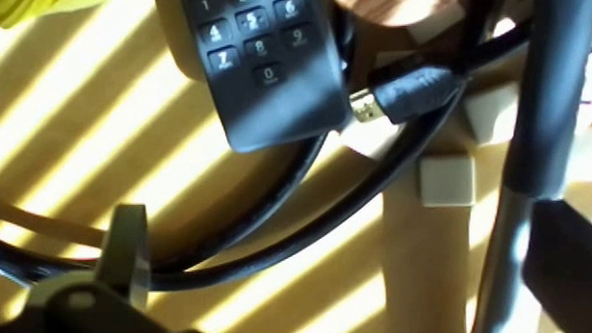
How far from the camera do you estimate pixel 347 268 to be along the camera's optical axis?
28.1cm

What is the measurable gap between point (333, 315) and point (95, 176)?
111mm

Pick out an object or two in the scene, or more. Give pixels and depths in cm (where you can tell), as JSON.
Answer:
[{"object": "black keypad", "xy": [261, 101], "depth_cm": 23.2}, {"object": "looped black cable", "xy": [256, 260]}, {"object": "dark grey spatula", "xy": [551, 67], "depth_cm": 21.0}]

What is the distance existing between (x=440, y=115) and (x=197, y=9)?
0.089 metres

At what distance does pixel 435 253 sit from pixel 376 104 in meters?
0.067

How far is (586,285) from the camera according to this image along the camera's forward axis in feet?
0.471

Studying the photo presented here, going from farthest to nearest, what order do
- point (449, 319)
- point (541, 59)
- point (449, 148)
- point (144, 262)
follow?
point (449, 319) > point (449, 148) > point (541, 59) > point (144, 262)

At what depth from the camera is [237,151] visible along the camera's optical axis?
0.791ft

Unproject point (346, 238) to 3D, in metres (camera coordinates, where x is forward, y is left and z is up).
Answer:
(0.276, -0.019, -0.027)

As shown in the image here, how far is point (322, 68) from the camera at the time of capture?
8.88 inches

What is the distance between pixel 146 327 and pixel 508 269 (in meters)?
0.148

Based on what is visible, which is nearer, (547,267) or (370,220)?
(547,267)

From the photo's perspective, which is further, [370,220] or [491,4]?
[370,220]

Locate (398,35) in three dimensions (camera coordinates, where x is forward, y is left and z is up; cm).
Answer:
(24.1, -3.4, 4.4)

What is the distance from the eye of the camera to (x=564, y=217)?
0.154 metres

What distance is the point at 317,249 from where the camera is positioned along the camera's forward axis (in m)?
0.279

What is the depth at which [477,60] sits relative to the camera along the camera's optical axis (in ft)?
0.748

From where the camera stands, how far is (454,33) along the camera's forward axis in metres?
0.238
